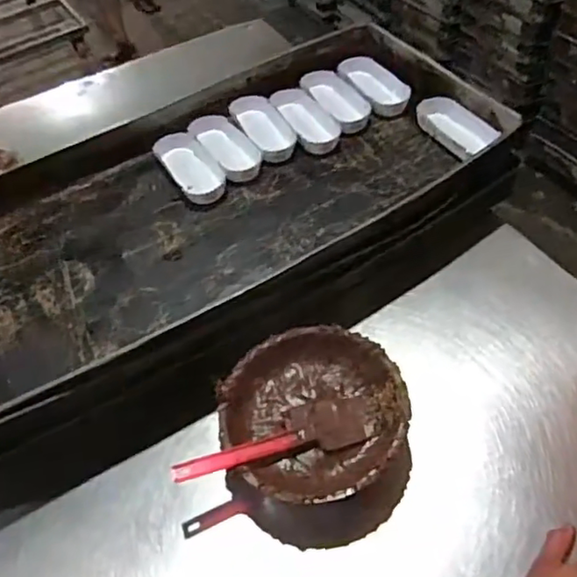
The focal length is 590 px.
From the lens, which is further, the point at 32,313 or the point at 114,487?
the point at 32,313

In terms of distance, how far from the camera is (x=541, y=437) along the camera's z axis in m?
0.670

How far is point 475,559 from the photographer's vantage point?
1.967 ft

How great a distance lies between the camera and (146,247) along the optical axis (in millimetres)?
800

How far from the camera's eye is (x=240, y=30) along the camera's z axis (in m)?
1.380

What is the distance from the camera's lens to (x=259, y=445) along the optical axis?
24.93 inches

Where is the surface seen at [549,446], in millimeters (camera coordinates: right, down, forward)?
(291, 177, 663)

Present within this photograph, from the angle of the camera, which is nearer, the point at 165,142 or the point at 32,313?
the point at 32,313

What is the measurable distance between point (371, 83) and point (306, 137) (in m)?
0.165

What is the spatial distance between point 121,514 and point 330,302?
1.183 feet

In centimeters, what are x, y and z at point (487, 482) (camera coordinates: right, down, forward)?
(21.5, 21.0, 64.2)

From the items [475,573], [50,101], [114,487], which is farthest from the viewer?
[50,101]

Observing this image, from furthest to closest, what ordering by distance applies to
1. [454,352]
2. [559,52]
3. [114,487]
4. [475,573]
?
[559,52], [454,352], [114,487], [475,573]

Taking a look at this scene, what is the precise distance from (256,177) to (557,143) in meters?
1.626

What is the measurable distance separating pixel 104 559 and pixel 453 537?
1.202 ft

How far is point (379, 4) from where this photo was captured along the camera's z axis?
256.9 cm

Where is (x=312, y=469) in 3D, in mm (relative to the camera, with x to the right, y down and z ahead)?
(26, 194, 637)

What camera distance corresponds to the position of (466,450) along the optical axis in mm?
665

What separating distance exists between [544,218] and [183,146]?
1.651 m

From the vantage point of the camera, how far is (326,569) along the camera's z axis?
23.73 inches

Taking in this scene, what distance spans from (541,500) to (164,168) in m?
0.652

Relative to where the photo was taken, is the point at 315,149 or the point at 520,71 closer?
the point at 315,149

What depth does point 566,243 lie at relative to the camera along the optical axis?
2103 mm
